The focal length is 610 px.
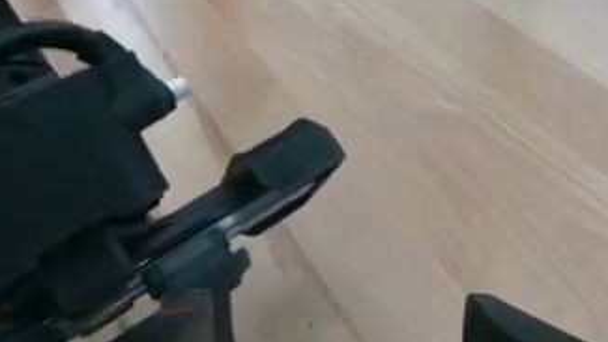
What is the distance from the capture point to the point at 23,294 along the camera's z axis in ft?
0.459

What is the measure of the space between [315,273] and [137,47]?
0.732 feet

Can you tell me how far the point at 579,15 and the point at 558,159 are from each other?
12.6 centimetres

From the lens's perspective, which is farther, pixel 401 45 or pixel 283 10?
pixel 283 10

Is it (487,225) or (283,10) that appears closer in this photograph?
(487,225)

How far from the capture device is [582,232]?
265mm

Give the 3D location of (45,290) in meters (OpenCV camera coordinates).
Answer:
(-0.061, 0.028, 0.140)

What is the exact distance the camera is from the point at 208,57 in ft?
1.272

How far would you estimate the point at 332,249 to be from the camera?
0.892ft

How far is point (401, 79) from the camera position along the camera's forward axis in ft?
1.152

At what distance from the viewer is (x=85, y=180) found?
137 millimetres

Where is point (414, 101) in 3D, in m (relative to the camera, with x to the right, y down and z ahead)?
(0.060, -0.037, 0.335)

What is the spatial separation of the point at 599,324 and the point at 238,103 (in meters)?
0.217

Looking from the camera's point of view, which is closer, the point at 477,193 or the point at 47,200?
the point at 47,200

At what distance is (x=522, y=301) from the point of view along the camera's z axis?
243 millimetres

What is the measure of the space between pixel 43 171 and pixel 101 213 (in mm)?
16

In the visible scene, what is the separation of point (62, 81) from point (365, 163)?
0.627ft

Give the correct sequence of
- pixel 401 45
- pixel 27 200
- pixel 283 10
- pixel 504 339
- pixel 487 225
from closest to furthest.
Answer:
pixel 504 339
pixel 27 200
pixel 487 225
pixel 401 45
pixel 283 10

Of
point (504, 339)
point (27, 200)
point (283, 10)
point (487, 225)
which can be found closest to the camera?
point (504, 339)

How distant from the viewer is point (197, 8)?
0.431 m

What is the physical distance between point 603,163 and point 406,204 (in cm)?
9.6

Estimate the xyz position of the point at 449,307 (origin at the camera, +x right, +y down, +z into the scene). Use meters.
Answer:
(0.059, 0.056, 0.245)

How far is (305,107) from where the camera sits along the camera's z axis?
343mm
